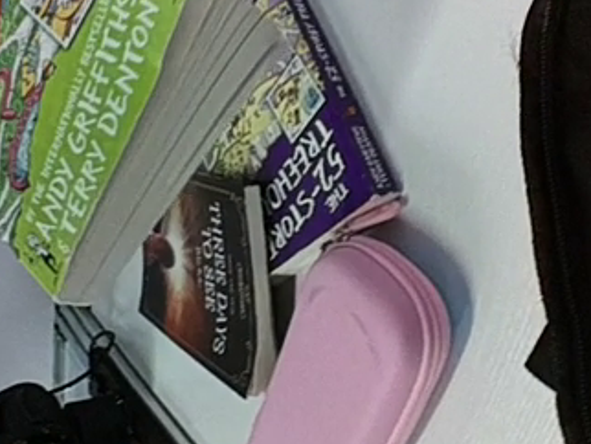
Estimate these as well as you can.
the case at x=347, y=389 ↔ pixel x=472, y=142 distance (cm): 14
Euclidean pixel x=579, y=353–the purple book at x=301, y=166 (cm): 22
